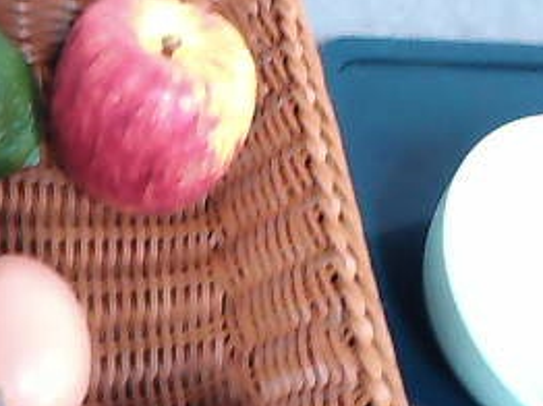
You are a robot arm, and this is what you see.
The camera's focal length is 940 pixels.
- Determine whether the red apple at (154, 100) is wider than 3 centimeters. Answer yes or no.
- Yes
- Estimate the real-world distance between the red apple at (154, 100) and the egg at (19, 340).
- 8.6 centimeters
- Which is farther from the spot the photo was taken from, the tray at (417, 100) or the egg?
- The tray
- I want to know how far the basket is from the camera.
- 35.5 centimeters
